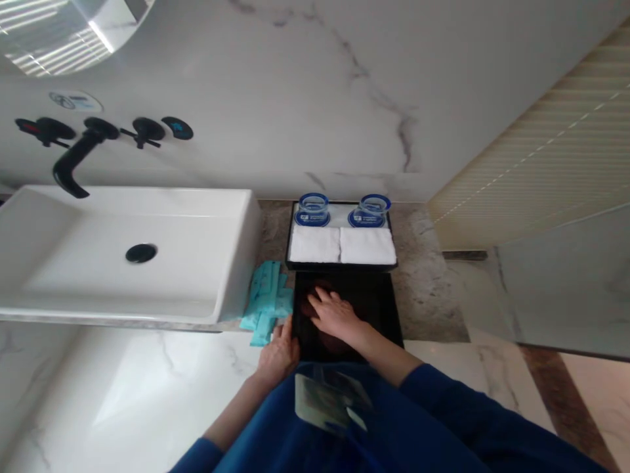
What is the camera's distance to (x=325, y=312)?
422mm

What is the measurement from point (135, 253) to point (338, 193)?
628 millimetres

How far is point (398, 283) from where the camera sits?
1.848ft

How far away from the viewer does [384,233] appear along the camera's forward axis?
1.597ft

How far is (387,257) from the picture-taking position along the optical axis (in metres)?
0.464

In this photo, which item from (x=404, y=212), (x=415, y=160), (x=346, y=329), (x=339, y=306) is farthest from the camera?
(x=404, y=212)

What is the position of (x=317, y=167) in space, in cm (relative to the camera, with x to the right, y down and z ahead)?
(0.5, -23.8, 54.7)

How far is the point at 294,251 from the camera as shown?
0.464 meters

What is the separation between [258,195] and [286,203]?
0.107 metres

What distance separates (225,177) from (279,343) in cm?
54.6

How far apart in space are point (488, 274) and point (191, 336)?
1941 mm

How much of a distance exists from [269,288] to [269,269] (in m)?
0.066

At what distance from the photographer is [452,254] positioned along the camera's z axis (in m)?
1.507

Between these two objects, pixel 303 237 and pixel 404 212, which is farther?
pixel 404 212

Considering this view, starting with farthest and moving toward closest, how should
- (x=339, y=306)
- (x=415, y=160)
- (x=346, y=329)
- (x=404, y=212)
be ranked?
(x=404, y=212) → (x=415, y=160) → (x=339, y=306) → (x=346, y=329)

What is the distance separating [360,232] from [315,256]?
0.417 ft

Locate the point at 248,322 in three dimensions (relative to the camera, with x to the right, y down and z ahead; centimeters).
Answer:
(-15.8, 27.1, 48.2)

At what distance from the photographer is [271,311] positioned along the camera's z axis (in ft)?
1.579

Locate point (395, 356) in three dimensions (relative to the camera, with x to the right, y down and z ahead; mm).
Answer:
(119, 239, 316)

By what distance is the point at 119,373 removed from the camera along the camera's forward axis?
44.68 inches

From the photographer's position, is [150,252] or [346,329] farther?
[150,252]

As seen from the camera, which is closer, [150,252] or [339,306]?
[339,306]

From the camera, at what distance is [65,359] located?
3.775ft
